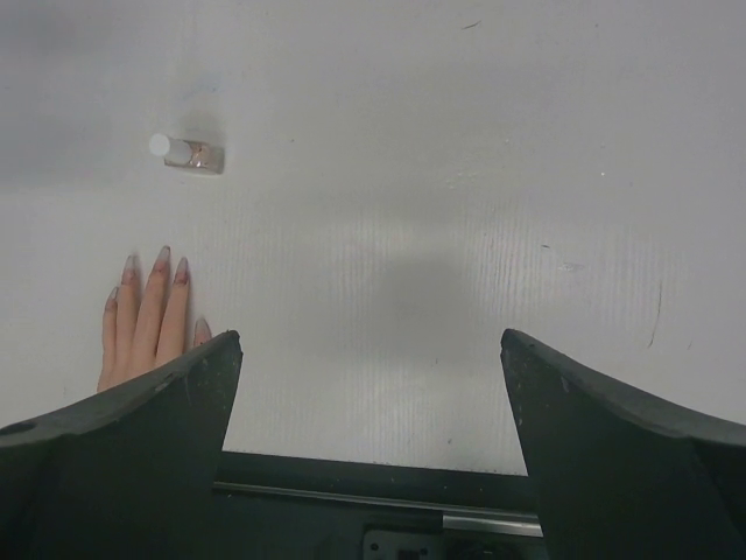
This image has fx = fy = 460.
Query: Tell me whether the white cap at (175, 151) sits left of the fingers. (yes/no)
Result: Yes
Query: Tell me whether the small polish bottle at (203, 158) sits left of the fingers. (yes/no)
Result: Yes
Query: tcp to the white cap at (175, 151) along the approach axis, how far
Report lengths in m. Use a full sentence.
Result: Along where the gripper points, the separation between its tips and the white cap at (175, 151) is 0.197m.
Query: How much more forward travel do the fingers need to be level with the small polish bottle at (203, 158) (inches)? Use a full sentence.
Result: The gripper's remaining advance to be level with the small polish bottle at (203, 158) is 8.5in.
